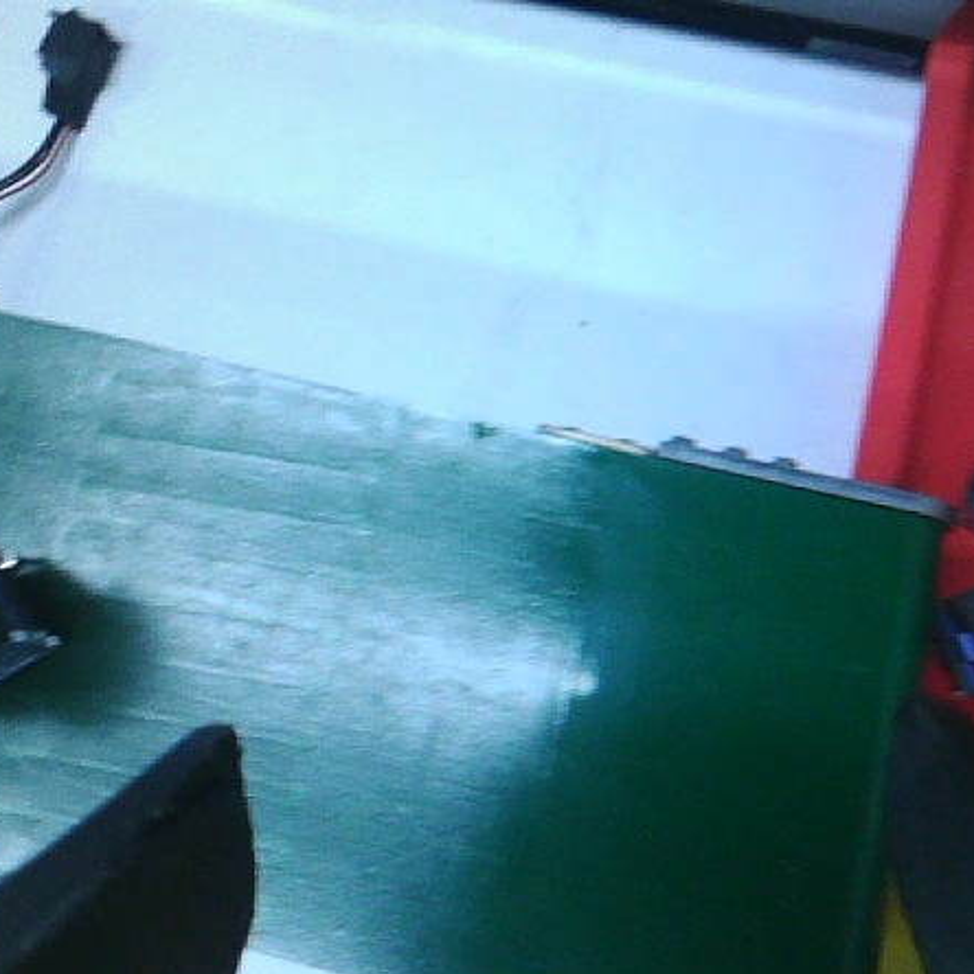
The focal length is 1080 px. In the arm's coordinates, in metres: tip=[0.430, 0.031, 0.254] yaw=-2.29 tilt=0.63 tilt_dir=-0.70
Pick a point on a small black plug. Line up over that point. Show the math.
Small black plug: pixel (77, 53)
Spot straight below the gripper: (594, 800)
Offset right in the picture ~ -0.180 m
Offset up in the picture ~ 0.265 m
Picture right, in the arm's axes = (cos(yaw), sin(yaw)) = (cos(-2.29), sin(-2.29)) = (-0.659, -0.752)
Picture up, in the arm's axes = (-sin(yaw), cos(yaw)) = (0.752, -0.659)
Move = offset right * picture right + offset up * picture up = -0.180 * (-0.659, -0.752) + 0.265 * (0.752, -0.659) = (0.318, -0.039) m
New position = tip + move = (0.430, 0.031) + (0.318, -0.039) = (0.748, -0.008) m
Distance to move = sqrt(0.318**2 + (-0.039)**2) = 0.320 m
Already lined up (within 0.02 m)? 0.320 >= 0.02, so no
